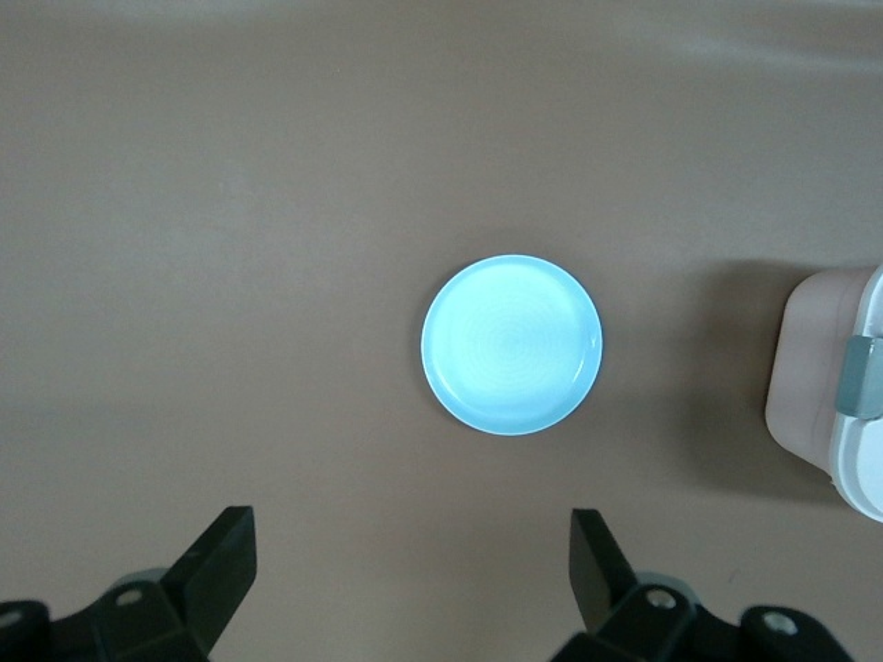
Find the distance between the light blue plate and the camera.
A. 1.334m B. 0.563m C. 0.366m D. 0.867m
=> B.
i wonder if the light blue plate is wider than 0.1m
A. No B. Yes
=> B.
